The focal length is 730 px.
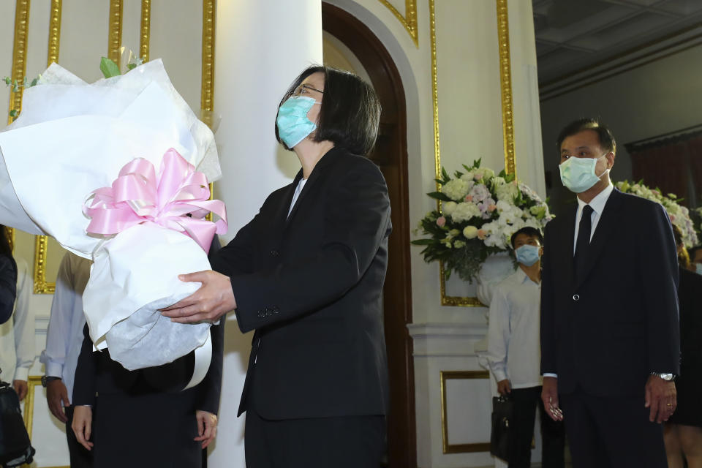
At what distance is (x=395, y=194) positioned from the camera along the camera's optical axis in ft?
19.2

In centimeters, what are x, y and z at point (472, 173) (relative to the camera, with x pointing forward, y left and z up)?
(544, -91, 45)

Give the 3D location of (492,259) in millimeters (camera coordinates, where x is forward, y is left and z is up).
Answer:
(5320, -1035, -185)

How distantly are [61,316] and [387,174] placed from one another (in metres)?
3.33

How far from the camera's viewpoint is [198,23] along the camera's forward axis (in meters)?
4.96

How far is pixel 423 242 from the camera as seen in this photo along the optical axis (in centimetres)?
545

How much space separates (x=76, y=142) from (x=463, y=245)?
405 centimetres

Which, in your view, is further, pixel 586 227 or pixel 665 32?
pixel 665 32

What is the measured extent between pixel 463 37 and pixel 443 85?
0.51 metres

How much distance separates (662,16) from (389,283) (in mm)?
5397

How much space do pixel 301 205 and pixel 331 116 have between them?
0.91ft

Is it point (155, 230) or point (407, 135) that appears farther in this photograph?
point (407, 135)

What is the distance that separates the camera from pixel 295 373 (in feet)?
5.13

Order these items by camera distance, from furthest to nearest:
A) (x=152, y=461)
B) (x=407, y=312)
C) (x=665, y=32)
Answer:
1. (x=665, y=32)
2. (x=407, y=312)
3. (x=152, y=461)

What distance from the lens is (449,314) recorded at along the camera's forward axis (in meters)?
5.56

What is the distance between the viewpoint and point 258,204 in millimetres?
2912

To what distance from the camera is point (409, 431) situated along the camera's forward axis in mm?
5430

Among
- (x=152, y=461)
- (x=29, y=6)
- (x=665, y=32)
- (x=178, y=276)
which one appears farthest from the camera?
(x=665, y=32)

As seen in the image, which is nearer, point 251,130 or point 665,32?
point 251,130

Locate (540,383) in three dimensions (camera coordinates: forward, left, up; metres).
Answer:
(4.42, -1.15, -0.91)

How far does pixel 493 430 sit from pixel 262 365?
10.6 feet

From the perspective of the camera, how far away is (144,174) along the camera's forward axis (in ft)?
4.60

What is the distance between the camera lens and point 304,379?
5.09 ft
